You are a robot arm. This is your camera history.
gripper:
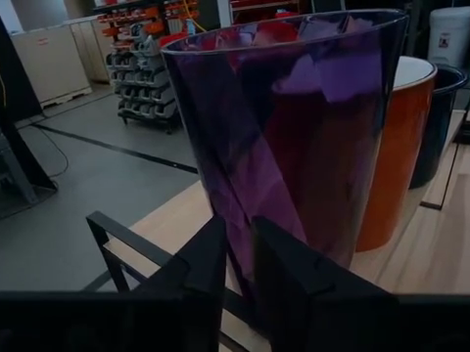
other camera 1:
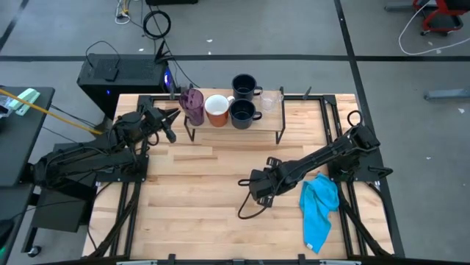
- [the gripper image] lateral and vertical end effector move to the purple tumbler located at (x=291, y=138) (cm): 2 right, then 3 up
